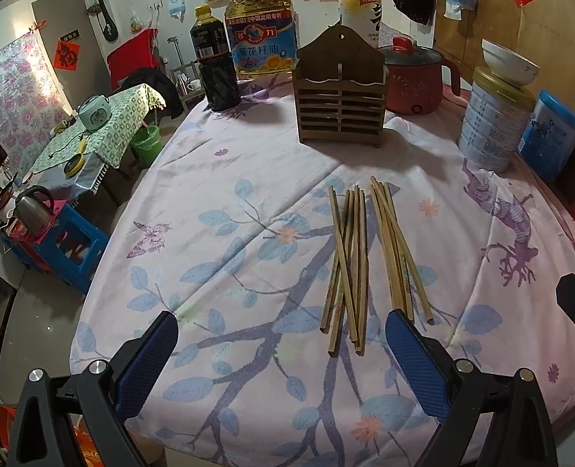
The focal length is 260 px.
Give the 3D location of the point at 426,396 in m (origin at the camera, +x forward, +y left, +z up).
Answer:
(0.067, -0.050, -0.057)

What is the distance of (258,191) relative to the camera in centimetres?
36.1

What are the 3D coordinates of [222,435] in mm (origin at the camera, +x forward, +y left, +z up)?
(175, 58, -184)

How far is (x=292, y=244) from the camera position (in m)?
0.303

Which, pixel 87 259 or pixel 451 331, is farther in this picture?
pixel 87 259

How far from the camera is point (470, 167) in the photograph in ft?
1.191

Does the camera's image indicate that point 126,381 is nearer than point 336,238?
Yes

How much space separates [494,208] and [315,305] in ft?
1.075

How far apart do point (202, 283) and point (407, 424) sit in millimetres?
264

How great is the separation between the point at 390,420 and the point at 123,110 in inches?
74.91

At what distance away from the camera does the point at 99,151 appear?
3.774 ft

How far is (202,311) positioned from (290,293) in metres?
0.098

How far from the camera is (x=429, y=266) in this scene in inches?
10.53

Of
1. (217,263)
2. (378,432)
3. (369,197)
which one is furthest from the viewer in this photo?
(369,197)

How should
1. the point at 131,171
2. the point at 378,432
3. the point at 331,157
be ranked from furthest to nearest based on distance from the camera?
1. the point at 131,171
2. the point at 331,157
3. the point at 378,432

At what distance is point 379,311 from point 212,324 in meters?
0.175

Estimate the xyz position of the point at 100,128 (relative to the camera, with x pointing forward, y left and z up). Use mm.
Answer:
(1222, 1200, 690)

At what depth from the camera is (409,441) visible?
0.153 m

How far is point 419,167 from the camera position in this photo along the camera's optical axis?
357mm

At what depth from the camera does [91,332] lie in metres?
0.235

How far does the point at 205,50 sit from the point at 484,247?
2.016ft

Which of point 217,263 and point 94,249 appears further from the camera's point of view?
point 94,249

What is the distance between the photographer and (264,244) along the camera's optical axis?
307mm
